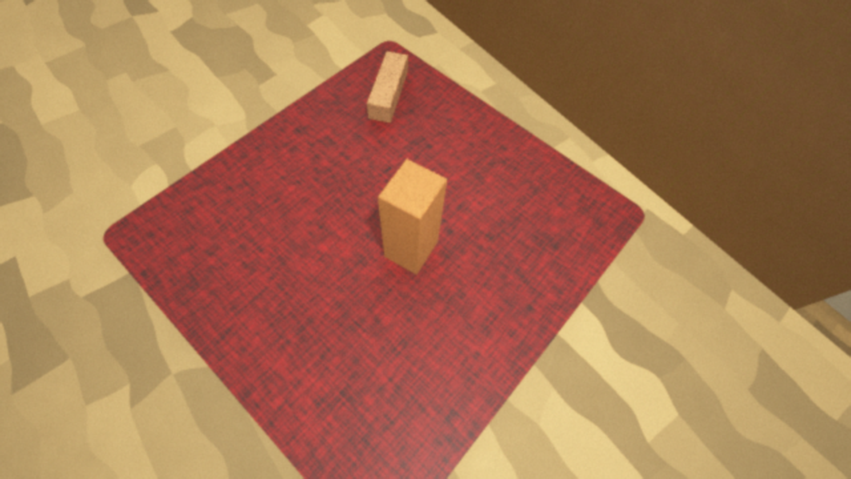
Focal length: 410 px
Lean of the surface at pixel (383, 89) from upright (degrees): 90
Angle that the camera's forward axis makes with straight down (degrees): 27
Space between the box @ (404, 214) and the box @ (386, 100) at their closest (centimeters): 10.7
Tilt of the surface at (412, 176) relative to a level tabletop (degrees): 0
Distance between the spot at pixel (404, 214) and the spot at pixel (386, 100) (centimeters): 16.4
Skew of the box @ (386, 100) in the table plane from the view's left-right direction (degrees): 78
